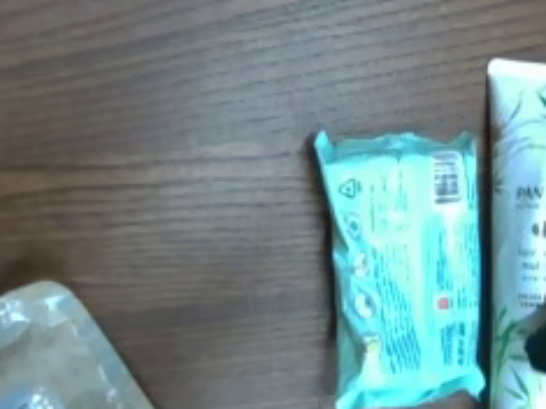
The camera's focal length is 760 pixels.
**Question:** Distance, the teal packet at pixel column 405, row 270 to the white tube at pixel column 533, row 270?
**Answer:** ~58 mm

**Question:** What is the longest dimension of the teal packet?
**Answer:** ~127 mm

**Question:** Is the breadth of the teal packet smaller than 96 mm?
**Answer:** yes

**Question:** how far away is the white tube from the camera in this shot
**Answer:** ~346 mm

